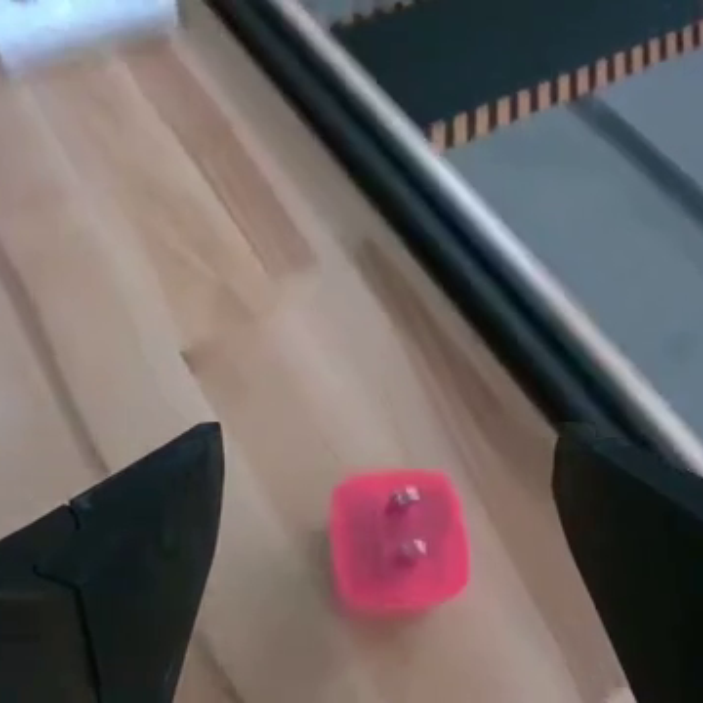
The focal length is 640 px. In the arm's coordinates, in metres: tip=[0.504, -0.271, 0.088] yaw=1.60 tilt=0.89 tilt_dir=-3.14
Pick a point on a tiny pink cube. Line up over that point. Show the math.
Tiny pink cube: at (399, 543)
Going straight down, the gripper lands at: (378, 539)
Error right in the image: about 0.005 m
Error up in the image: about -0.001 m
Image right, in the arm's axes = (cos(yaw), sin(yaw)) = (cos(1.60), sin(1.60)) = (-0.029, 1.000)
Image up, in the arm's axes = (-sin(yaw), cos(yaw)) = (-1.000, -0.029)
Move = error right * image right + error up * image up = 0.005 * (-0.029, 1.000) + (-0.001) * (-1.000, -0.029) = (0.001, 0.005) m
Target = tip + move = (0.504, -0.271) + (0.001, 0.005) = (0.505, -0.266) m
Length of the move = sqrt(0.001^2 + 0.005^2) = 0.005 m
Already lined up (within 0.02 m)? 0.005 < 0.02, so yes
